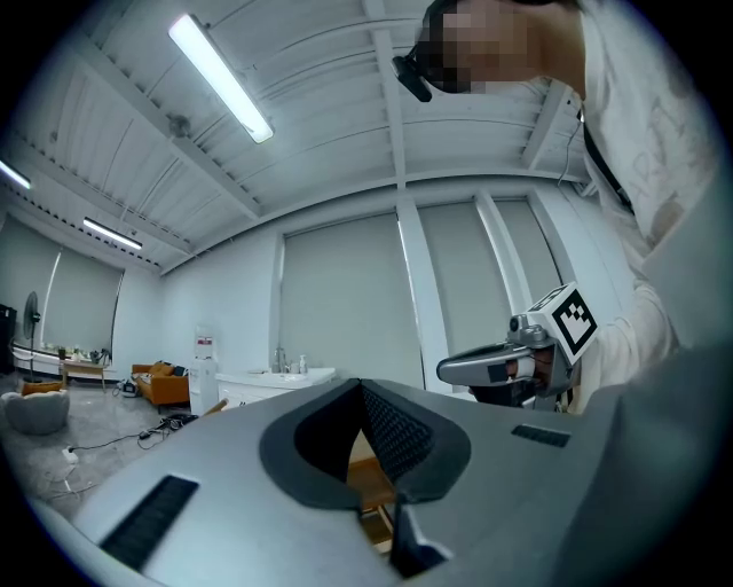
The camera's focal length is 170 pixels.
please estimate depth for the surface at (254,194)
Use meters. 1.921 m
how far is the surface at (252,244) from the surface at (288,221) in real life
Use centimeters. 67.5 cm
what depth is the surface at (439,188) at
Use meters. 1.816 m
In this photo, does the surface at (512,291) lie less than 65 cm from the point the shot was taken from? nope
